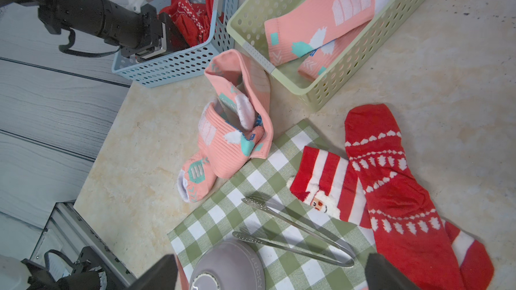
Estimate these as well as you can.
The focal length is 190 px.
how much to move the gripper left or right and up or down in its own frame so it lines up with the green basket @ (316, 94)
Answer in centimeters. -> right by 6.1 cm, up by 2.7 cm
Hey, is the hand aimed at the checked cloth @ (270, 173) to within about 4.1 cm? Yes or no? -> no
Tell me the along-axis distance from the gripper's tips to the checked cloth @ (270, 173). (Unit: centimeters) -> ~19.9 cm
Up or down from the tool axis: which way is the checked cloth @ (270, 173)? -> down
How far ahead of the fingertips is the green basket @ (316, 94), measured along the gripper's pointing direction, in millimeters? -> ~219 mm
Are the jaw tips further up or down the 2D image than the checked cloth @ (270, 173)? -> down
